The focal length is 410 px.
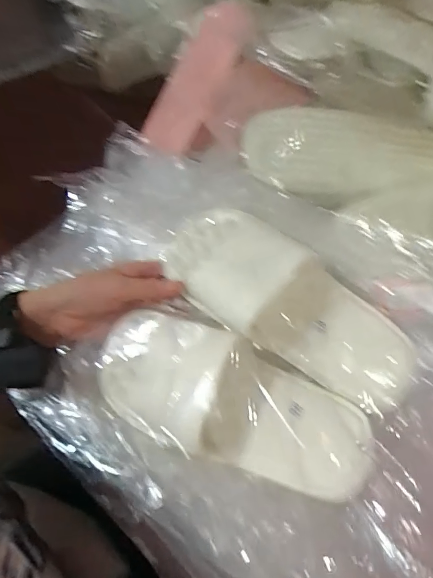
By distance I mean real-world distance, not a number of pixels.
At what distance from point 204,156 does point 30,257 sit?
224 mm

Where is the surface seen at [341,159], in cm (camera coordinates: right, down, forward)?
(12.7, -13.1, 41.3)

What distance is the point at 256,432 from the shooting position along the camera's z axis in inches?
13.61

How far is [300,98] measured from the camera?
1.415 feet

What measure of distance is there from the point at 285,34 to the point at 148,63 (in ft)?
1.019

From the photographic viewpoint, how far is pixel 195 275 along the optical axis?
355 millimetres

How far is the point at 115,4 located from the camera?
2.030ft

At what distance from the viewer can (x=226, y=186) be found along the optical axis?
38.1 cm

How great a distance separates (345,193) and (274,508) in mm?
286

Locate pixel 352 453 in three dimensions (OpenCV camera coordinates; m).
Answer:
(0.108, 0.131, 0.329)

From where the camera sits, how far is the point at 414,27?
0.418 metres

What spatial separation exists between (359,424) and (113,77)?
59.8 centimetres

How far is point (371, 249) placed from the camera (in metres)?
0.354

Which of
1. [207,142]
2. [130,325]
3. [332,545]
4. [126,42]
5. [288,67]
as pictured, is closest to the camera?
[332,545]

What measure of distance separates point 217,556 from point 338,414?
0.470 feet

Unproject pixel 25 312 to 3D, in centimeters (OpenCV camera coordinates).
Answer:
(-17.5, 2.1, 37.5)

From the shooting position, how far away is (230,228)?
1.214 ft

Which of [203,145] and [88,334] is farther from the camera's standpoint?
[203,145]

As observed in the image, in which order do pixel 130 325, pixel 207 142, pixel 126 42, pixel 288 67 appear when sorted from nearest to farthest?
pixel 130 325
pixel 288 67
pixel 207 142
pixel 126 42

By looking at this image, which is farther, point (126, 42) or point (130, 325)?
point (126, 42)

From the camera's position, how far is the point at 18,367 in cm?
34.5

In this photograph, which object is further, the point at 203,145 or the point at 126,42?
the point at 126,42

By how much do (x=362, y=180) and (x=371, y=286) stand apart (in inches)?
4.62
